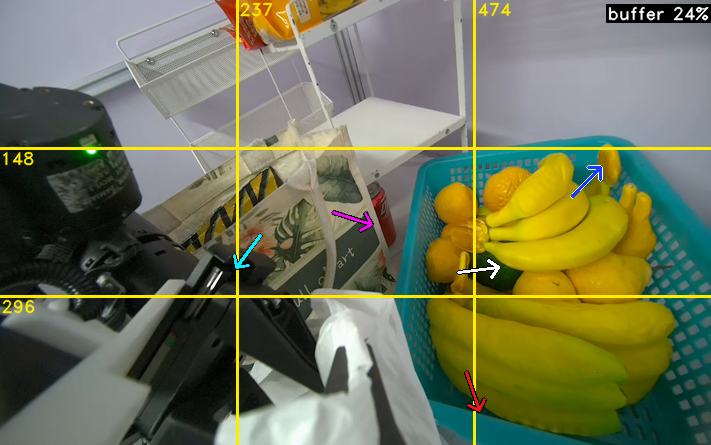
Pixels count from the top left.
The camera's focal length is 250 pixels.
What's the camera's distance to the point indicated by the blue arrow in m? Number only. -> 0.295
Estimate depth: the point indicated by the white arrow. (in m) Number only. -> 0.286
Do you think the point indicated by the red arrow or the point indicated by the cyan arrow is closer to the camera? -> point indicated by the cyan arrow
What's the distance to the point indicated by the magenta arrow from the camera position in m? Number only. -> 0.331
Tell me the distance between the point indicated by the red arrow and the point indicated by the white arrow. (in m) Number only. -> 0.139
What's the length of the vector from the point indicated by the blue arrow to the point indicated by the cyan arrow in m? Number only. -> 0.401
